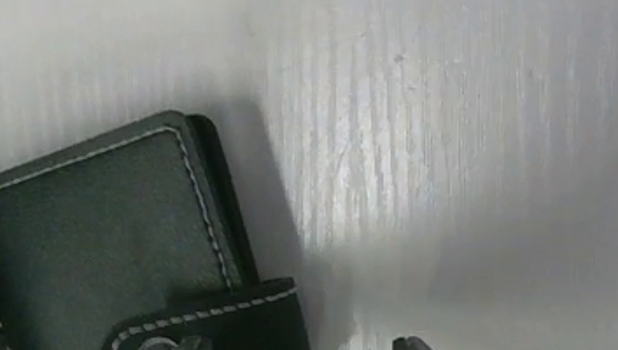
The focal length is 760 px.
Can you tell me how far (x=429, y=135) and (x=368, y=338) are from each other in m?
0.047

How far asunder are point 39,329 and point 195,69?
2.97 inches

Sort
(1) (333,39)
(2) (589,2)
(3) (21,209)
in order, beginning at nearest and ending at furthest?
(2) (589,2) → (1) (333,39) → (3) (21,209)

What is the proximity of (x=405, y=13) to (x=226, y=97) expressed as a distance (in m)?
0.043

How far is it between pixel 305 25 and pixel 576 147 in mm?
59

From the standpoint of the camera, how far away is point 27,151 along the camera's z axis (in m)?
0.195

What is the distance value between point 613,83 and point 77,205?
114 millimetres

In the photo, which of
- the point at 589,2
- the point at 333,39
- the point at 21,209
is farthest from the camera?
the point at 21,209

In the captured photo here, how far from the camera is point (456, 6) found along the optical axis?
0.146m

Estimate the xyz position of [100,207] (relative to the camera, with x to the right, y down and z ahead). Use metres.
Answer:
(-0.046, 0.007, 0.169)

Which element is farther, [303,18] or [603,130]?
[303,18]

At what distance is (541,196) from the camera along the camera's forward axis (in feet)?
0.474

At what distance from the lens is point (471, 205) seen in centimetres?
15.0

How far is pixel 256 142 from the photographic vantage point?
0.168 meters

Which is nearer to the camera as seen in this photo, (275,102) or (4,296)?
(275,102)

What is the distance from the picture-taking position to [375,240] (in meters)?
0.160

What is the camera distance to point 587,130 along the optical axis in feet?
0.458

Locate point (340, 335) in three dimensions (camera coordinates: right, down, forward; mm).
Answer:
(7, 36, 167)

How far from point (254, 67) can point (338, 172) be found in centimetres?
2.9

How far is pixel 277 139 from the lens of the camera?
6.51 inches

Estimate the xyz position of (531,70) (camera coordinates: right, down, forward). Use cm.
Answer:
(4.1, -1.9, 14.2)

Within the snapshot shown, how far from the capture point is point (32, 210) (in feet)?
0.579

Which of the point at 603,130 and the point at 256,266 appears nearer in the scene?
the point at 603,130
